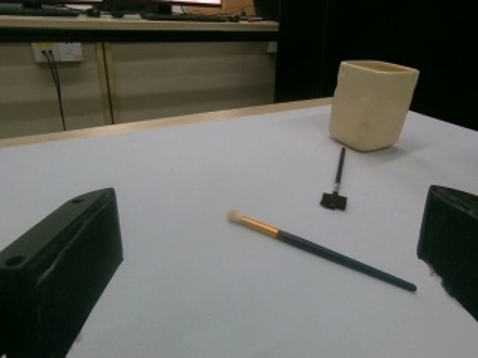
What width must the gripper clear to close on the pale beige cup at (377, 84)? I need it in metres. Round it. 0.10m
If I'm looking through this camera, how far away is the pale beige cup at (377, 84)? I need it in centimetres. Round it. 40cm
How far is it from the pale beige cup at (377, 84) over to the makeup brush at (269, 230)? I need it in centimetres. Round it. 25cm
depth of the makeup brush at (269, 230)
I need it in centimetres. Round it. 28cm
